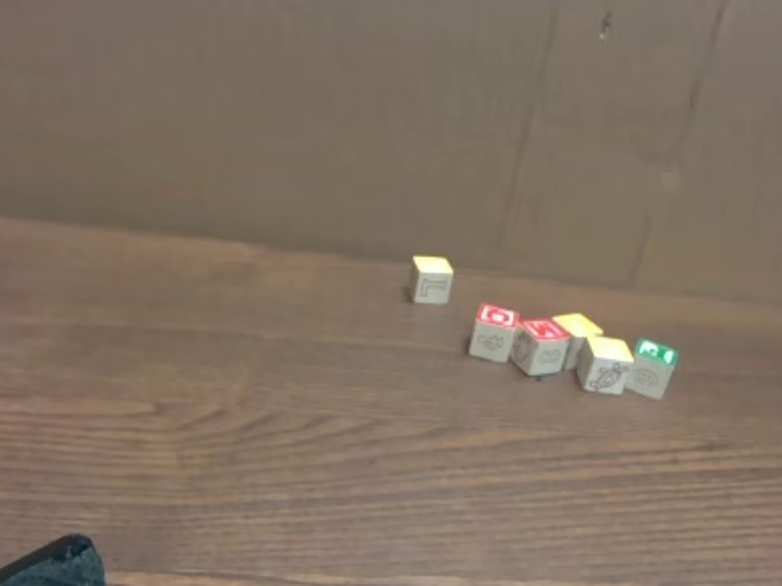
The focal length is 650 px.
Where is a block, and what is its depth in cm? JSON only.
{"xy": [498, 322], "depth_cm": 47.2}
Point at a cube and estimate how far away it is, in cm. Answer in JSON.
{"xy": [604, 364], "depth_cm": 46.1}
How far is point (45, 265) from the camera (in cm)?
49.8
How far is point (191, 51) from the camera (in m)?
0.52
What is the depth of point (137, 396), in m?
0.38
